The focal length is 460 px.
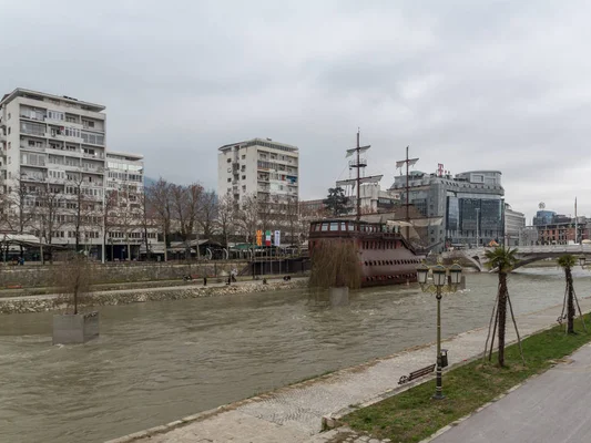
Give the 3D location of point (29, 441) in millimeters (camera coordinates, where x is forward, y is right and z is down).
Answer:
(10771, -6043, 5006)

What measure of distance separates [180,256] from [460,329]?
58.7 m

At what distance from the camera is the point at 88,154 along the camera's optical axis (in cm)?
7372

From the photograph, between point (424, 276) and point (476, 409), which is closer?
point (476, 409)

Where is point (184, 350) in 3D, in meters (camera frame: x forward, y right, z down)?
(20.38, -4.81, 5.62)

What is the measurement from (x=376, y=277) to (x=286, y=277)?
10993 millimetres

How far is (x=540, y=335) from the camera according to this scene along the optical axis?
60.4 ft

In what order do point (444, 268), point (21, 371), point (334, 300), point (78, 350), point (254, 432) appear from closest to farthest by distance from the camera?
point (254, 432) < point (444, 268) < point (21, 371) < point (78, 350) < point (334, 300)

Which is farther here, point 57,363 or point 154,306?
point 154,306

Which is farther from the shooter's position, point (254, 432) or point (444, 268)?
point (444, 268)

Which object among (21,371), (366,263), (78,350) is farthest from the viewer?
(366,263)

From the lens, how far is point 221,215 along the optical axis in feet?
245

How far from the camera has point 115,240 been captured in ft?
239

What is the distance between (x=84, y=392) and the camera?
14.4 m

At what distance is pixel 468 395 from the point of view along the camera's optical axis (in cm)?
1046

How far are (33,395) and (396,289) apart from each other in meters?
42.3

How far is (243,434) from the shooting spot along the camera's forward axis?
349 inches

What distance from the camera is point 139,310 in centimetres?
3426

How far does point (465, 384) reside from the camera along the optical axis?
1138 centimetres

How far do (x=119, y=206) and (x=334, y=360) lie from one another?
5475 centimetres

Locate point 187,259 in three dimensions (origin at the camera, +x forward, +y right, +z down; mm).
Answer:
(60954, -13962, 4986)

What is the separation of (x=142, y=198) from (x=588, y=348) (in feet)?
209

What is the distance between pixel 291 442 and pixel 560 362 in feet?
30.5
